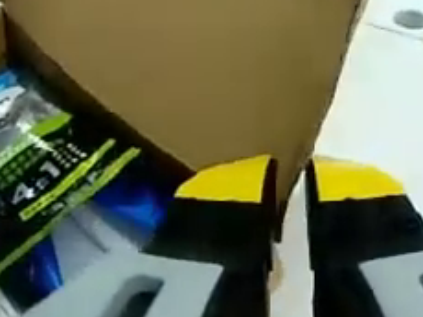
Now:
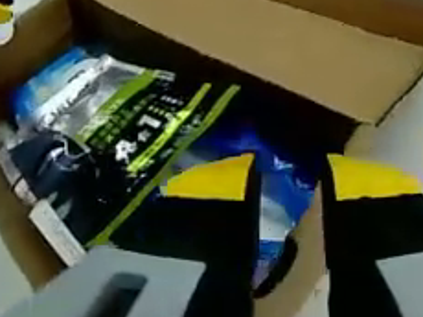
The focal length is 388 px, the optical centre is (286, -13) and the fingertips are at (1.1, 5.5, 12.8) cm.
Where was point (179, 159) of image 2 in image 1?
[74, 213]
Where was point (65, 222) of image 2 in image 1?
out of view
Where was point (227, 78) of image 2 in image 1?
[128, 139]
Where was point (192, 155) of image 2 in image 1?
[88, 211]
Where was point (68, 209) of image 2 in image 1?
out of view
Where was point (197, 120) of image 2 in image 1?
[93, 178]
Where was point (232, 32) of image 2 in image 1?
[151, 84]
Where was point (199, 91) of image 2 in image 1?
[103, 146]
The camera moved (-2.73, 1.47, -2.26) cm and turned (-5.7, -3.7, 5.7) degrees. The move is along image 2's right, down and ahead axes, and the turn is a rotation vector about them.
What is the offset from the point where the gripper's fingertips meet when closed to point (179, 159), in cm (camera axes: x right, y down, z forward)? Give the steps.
In image 1: (74, 213)
Lens distortion: too large to triangulate
Depth by eye ≈ 17.2 cm
Right of the camera ≈ -5.2 cm
Down from the camera ≈ 8.4 cm
From the fingertips = (right, down, depth) - fingertips = (-5.2, 8.4, 17.2) - (1.1, 5.5, 12.8) = (-6.3, 2.9, 4.4) cm
Between the fingers? no
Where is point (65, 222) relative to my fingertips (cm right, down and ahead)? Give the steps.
In image 1: out of view, so can't triangulate
Depth by eye ≈ 14.5 cm
Right of the camera ≈ -11.1 cm
Down from the camera ≈ 11.8 cm
From the fingertips = (right, down, depth) - fingertips = (-11.1, 11.8, 14.5) - (1.1, 5.5, 12.8) = (-12.2, 6.3, 1.7) cm
Between the fingers? no
